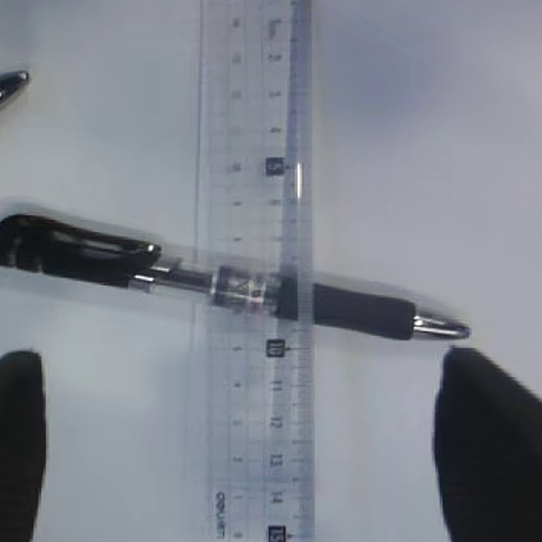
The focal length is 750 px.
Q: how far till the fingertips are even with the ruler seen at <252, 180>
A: 9.9 centimetres
